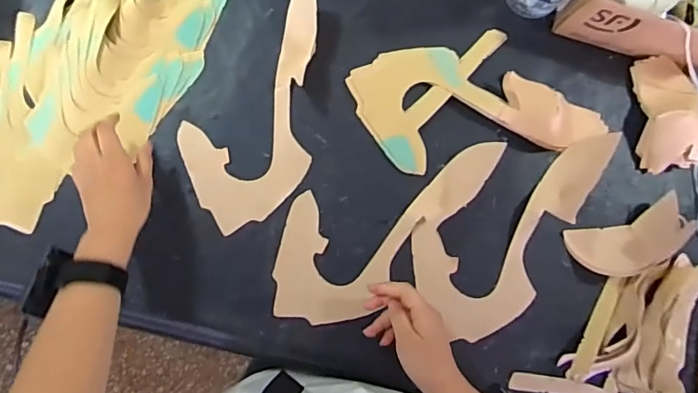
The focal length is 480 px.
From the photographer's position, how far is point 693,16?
591mm

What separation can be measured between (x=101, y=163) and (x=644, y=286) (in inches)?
25.42

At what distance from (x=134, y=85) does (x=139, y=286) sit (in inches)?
9.70

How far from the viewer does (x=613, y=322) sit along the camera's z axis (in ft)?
1.952

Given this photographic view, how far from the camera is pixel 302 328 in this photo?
587mm

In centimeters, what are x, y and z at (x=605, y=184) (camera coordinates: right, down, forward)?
(32.7, -1.7, 61.9)

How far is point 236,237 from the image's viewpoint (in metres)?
0.593

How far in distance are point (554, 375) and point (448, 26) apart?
0.463 metres

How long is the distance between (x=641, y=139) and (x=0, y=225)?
2.669ft

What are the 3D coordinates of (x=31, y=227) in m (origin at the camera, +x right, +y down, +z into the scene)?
(-0.382, 0.037, 0.573)

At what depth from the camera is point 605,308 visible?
1.976 ft

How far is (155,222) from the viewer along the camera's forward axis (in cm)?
58.4

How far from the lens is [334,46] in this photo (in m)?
0.622

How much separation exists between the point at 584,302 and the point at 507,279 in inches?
3.89

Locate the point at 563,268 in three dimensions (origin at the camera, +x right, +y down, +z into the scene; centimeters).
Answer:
(26.7, 8.9, 61.2)

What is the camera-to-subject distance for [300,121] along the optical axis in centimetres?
61.2

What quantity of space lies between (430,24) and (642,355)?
0.489 meters

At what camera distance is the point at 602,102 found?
0.646 m
